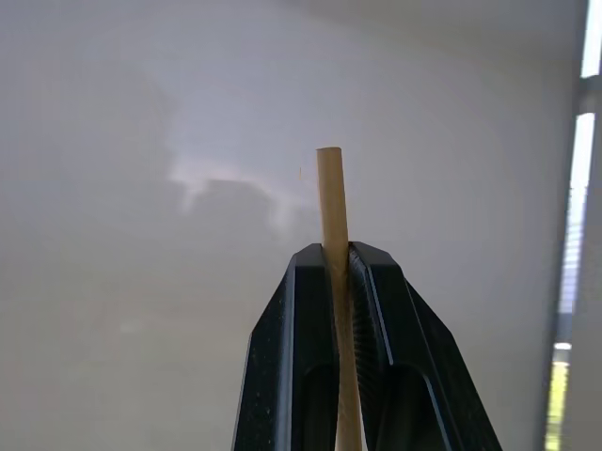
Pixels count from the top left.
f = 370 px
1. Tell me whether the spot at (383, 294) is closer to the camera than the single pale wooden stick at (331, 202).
Yep.
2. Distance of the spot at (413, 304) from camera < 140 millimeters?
Yep.
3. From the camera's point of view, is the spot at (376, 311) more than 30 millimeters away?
Yep.
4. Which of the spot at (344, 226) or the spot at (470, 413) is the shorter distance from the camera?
The spot at (470, 413).
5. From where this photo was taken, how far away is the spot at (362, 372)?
75 millimeters.
